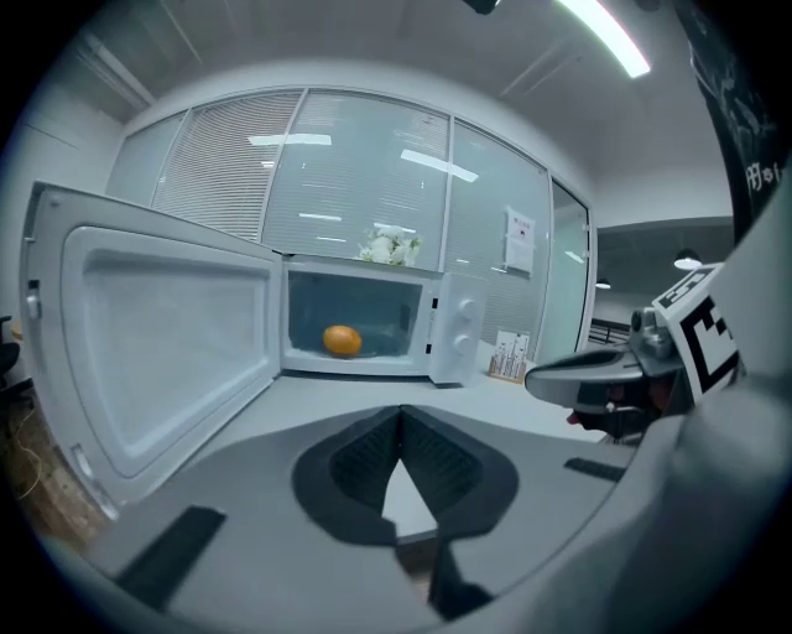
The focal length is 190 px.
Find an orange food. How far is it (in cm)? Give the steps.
Position in the image: (342, 339)
Opposite edges: (323, 340), (360, 340)
Span in the image = 360 − 323 = 37 px
Real span ≈ 8.0 cm
Depth = focal length × real span ÷ span in the image = 190 × 8.0 ÷ 37 = 41.1 cm
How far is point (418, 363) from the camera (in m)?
0.41
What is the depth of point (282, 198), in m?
0.86
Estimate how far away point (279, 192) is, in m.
0.85
